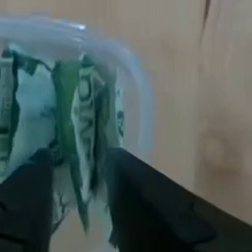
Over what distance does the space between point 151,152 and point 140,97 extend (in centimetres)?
2.7

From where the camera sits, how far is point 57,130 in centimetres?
11.7

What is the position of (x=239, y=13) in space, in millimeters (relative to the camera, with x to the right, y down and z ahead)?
(54, -55, 196)

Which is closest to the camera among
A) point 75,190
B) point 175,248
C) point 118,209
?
point 175,248

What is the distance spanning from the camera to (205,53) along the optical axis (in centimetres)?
19.3

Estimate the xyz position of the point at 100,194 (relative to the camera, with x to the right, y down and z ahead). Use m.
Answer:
(-0.009, 0.022, 0.120)

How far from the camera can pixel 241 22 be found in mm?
197

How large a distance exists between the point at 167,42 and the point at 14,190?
131 mm

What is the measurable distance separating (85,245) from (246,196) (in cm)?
8.5

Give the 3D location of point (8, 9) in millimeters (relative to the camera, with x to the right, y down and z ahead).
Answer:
(-53, -53, 161)

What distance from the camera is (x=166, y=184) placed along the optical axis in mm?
85

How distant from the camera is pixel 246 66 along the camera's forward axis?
0.20 meters

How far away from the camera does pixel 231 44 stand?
197 mm

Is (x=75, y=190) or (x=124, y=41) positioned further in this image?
(x=124, y=41)

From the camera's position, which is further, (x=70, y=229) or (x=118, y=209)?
(x=70, y=229)

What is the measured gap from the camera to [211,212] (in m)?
0.07

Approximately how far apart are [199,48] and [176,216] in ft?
0.44

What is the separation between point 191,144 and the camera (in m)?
0.20

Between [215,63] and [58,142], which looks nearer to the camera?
[58,142]

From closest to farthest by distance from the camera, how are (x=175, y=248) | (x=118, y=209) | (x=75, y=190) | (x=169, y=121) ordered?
1. (x=175, y=248)
2. (x=118, y=209)
3. (x=75, y=190)
4. (x=169, y=121)

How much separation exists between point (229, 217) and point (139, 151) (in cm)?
11.6

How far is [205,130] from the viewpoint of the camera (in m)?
0.20

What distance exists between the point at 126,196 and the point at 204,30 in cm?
12.7
